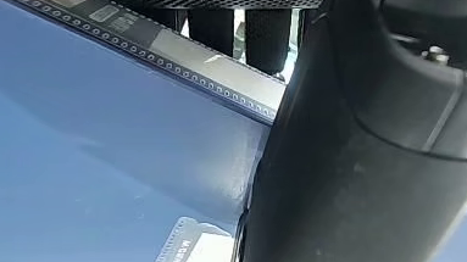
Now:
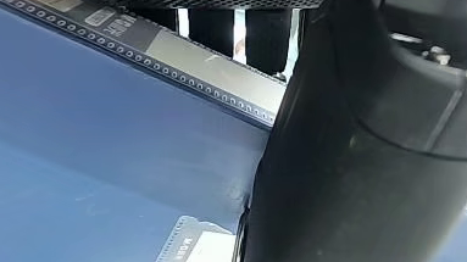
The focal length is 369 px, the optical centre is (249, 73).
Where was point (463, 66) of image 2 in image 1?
on the gripper
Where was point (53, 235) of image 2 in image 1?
[73, 195]
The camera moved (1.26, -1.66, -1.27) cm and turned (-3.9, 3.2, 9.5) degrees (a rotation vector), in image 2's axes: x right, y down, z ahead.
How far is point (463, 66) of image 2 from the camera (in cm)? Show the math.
Same point in image 1: it moves with the camera, so can't triangulate
Depth by eye: about 6.3 cm
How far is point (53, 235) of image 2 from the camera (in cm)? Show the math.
Same point in image 1: (73, 195)
Lens distortion: small
With the camera's turn undone = (73, 195) rotated by (3.9, -3.2, -9.5) degrees = (72, 200)
Shift in y = 200 - 235 = -35 px
Pixels from centre = 200 - 73 = 127 px
Depth = (focal length * move down - pixels from centre * move ahead) / shift = (369 * (-1.66) - 127 * (-1.27)) / (-35) = (-612.54 - (-161.29)) / (-35) = -451.25 / (-35) = 12.9 cm
